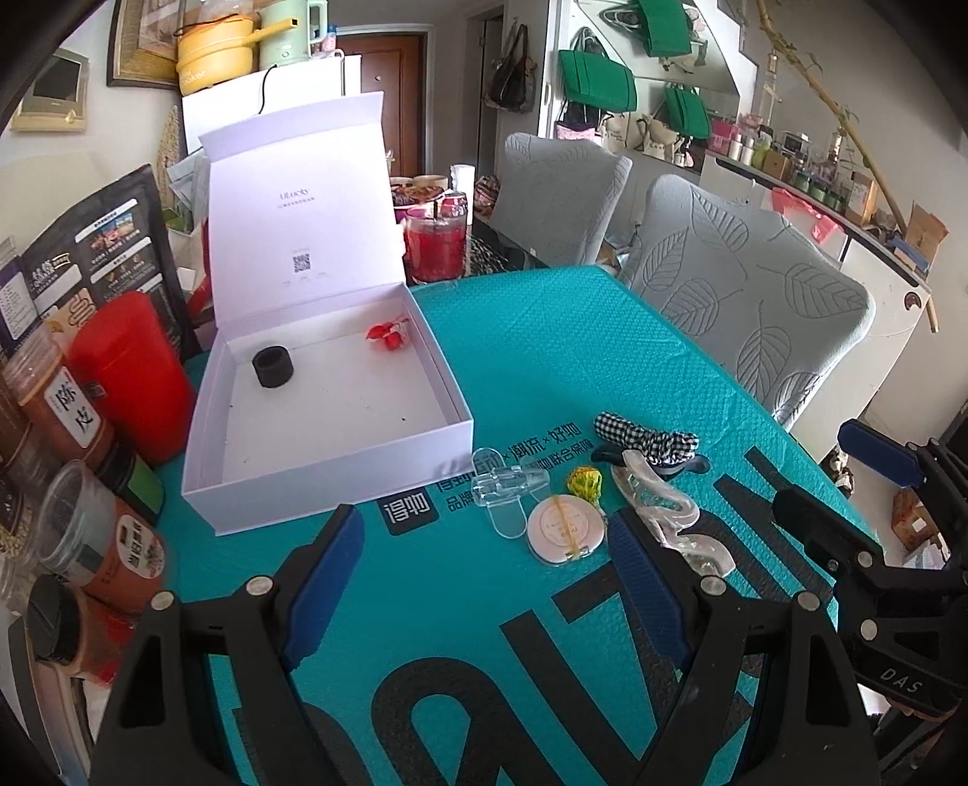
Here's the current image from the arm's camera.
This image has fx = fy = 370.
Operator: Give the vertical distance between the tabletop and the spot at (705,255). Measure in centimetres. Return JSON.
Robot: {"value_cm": 6.9}
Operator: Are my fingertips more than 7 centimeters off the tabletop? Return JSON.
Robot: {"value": true}
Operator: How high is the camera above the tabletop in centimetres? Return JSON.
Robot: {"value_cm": 24.3}
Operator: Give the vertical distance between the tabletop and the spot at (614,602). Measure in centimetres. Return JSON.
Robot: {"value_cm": 0.0}
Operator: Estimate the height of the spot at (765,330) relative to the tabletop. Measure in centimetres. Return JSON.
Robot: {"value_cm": 2.4}
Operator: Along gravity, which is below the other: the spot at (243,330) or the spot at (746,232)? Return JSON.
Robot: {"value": "spot at (243,330)"}
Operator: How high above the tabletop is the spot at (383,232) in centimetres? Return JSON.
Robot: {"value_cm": 10.2}
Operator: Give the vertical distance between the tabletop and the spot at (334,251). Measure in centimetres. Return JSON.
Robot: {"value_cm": 9.4}
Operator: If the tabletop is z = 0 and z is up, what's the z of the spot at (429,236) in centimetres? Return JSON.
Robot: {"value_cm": 6.9}
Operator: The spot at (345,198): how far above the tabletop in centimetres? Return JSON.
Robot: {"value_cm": 14.3}
